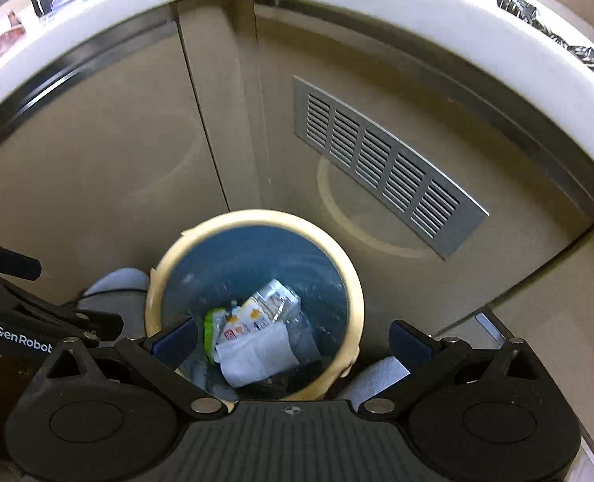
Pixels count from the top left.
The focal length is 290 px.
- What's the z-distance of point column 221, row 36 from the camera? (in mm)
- 211 mm
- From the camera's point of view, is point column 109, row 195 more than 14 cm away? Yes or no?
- yes
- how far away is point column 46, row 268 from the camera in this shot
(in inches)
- 11.0 in
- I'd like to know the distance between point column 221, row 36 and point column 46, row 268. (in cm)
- 34.6 cm
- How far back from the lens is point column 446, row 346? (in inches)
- 3.3 in
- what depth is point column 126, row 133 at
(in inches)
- 9.2 in
